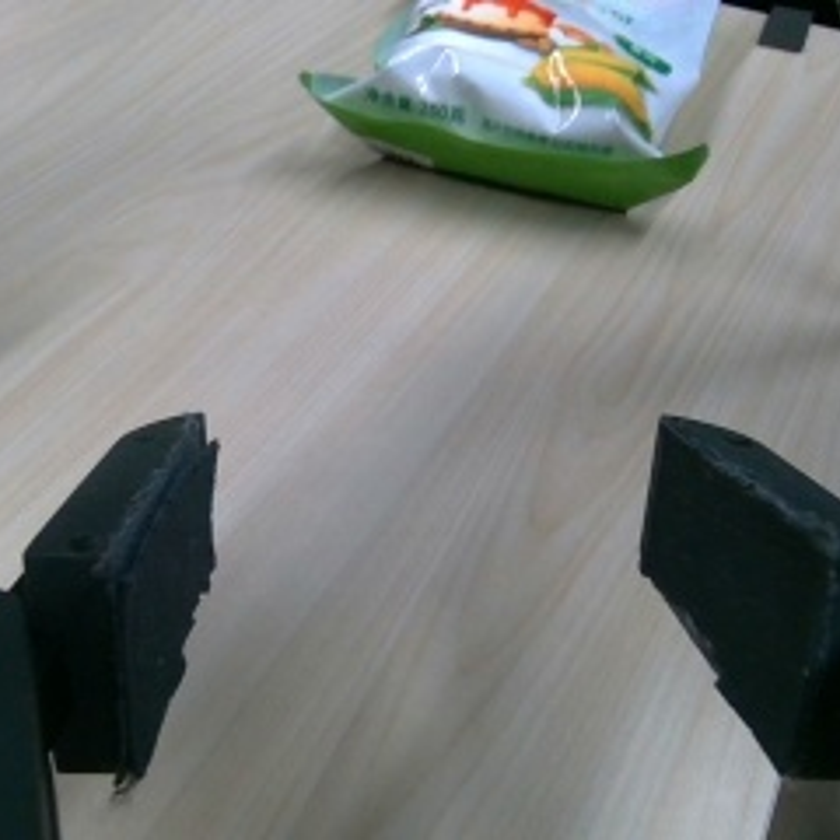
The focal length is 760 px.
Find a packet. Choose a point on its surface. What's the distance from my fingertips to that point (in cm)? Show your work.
Where the fingertips would meet: pixel (429, 470), depth ≈ 11.4 cm
Packet: pixel (519, 96), depth ≈ 25.6 cm
Ahead = object depth - fingertip depth = 25.6 - 11.4 = 14.2 cm
Right of the fingertips ≈ 4.3 cm
Down from the fingertips ≈ -11.7 cm
Straight-line distance = sqrt(ahead^2 + right^2 + down^2) = sqrt(14.2^2 + 4.3^2 + (-11.7)^2) = 18.9 cm
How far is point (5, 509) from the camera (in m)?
0.204
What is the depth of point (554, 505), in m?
0.203
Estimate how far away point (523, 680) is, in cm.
17.4
